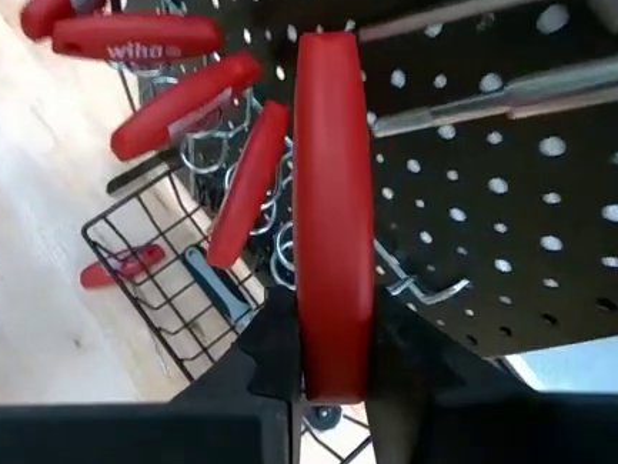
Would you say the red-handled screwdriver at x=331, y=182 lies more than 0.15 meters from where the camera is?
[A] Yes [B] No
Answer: B
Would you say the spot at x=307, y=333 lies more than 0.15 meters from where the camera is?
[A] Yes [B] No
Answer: B
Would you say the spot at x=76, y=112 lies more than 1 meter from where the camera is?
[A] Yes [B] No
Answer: B
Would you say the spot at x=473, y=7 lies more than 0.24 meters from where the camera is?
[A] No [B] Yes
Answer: A
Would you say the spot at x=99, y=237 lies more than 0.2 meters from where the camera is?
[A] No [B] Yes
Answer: B
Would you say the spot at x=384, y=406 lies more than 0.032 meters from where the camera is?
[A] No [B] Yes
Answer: B
